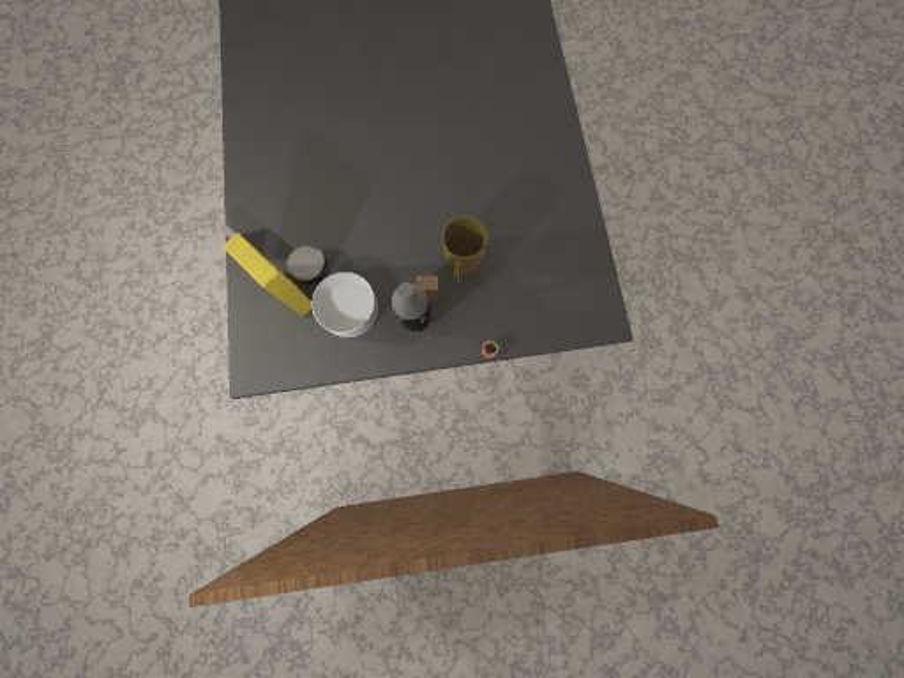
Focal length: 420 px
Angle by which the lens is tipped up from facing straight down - 13 deg
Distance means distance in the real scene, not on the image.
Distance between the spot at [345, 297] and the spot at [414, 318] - 9 inches
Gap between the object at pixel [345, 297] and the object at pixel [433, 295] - 4 inches
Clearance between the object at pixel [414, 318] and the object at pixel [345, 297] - 2 inches
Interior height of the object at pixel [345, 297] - 2 inches
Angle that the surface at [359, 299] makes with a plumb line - 89 deg
